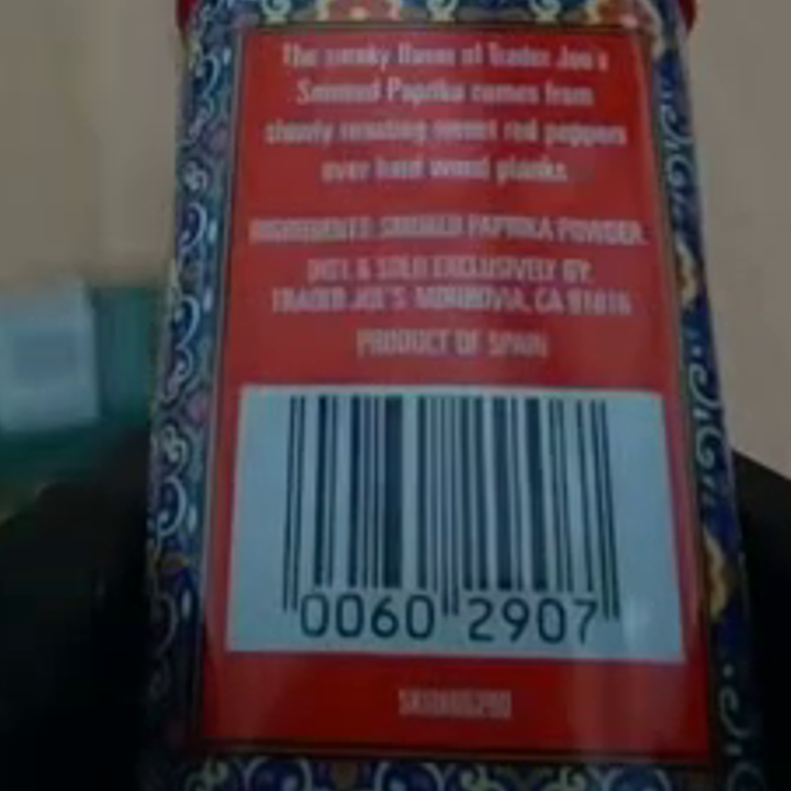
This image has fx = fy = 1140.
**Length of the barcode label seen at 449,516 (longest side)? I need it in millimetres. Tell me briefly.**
close to 30 millimetres

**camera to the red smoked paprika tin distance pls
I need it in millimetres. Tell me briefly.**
Estimated at 72 millimetres.

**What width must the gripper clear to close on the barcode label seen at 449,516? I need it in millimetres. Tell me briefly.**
Close to 18 millimetres.

